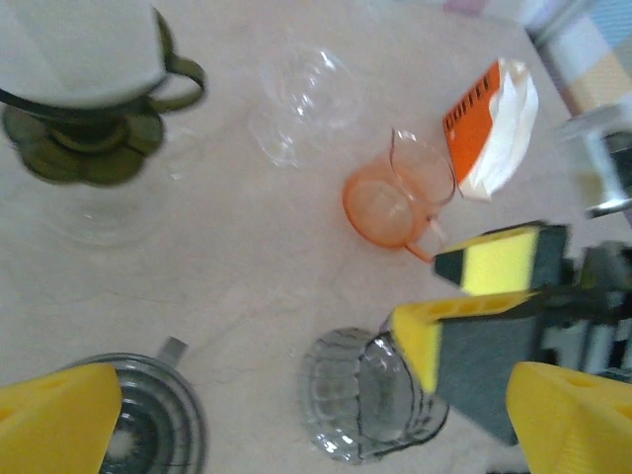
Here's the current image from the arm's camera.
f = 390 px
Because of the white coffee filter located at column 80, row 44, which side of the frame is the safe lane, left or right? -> right
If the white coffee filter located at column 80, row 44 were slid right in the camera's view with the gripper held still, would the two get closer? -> yes
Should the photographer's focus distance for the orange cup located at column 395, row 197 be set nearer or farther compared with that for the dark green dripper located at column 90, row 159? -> farther
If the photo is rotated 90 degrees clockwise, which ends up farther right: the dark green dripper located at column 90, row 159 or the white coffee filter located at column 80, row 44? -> the white coffee filter
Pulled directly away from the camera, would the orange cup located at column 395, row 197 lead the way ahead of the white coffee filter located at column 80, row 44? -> yes
